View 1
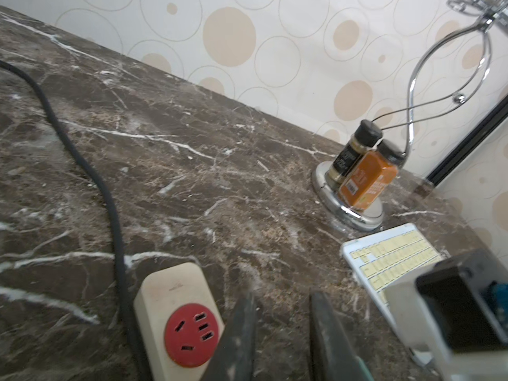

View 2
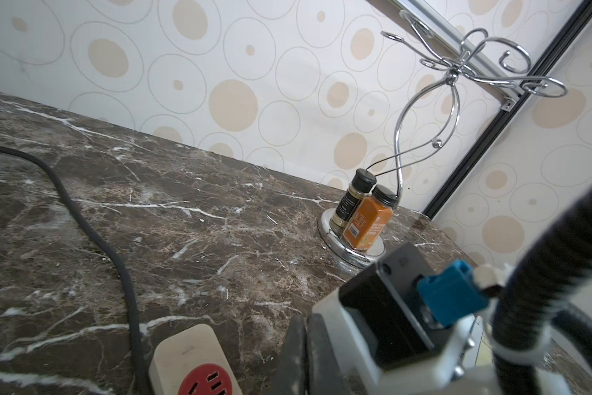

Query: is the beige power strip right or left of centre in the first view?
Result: left
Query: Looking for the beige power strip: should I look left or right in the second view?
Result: left
